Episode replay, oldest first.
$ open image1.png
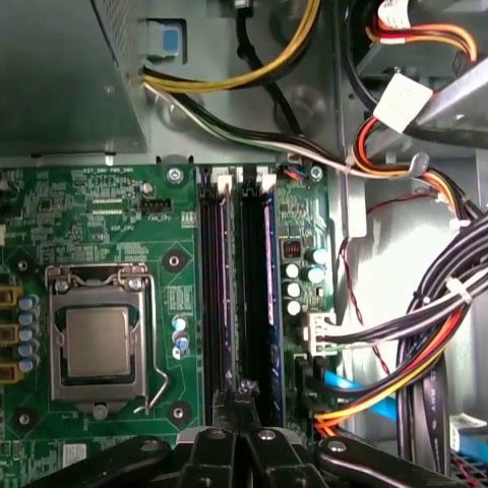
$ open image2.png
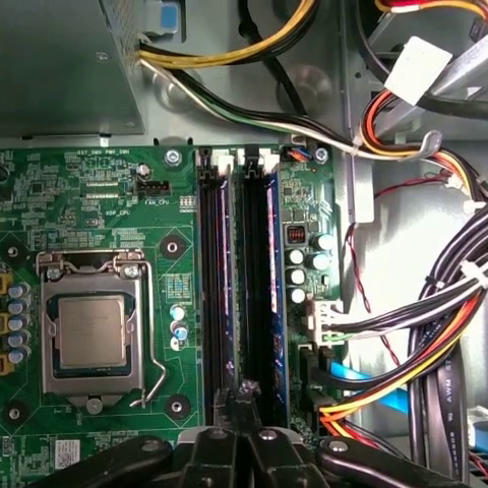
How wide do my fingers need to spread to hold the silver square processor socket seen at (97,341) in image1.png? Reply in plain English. The silver square processor socket seen at (97,341) in image1.png: about 3.1 cm.
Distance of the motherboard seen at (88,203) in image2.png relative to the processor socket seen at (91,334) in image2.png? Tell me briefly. Roughly 6.1 cm.
